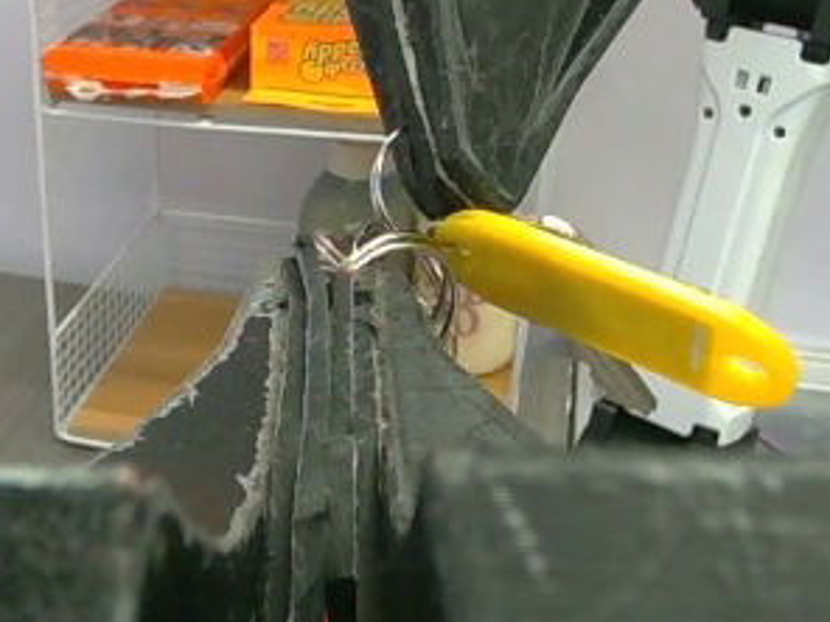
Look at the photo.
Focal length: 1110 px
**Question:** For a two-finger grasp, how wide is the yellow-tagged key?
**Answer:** 0.4 inches.

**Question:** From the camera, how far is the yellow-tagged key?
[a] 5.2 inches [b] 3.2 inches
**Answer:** [a] 5.2 inches

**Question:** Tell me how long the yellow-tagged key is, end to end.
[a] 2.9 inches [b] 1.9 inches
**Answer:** [b] 1.9 inches

